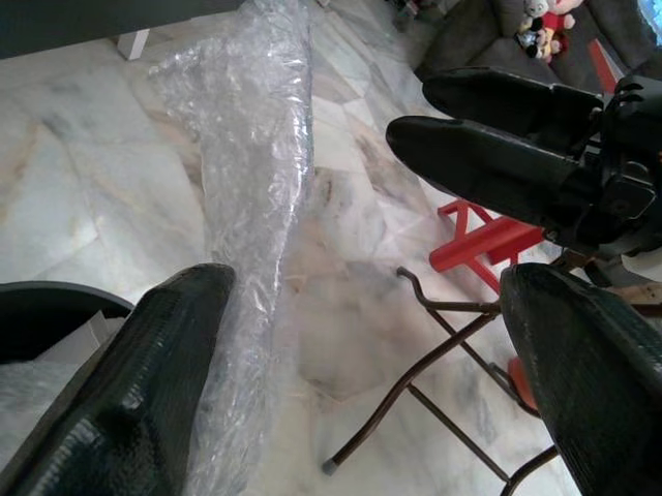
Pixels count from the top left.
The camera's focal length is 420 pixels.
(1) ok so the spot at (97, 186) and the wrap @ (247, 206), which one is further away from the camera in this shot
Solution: spot at (97, 186)
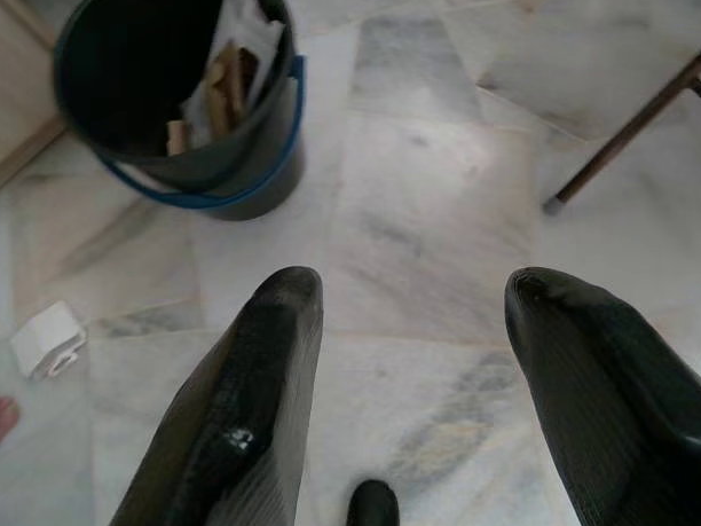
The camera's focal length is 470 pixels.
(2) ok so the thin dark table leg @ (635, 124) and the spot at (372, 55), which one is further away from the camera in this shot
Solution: spot at (372, 55)
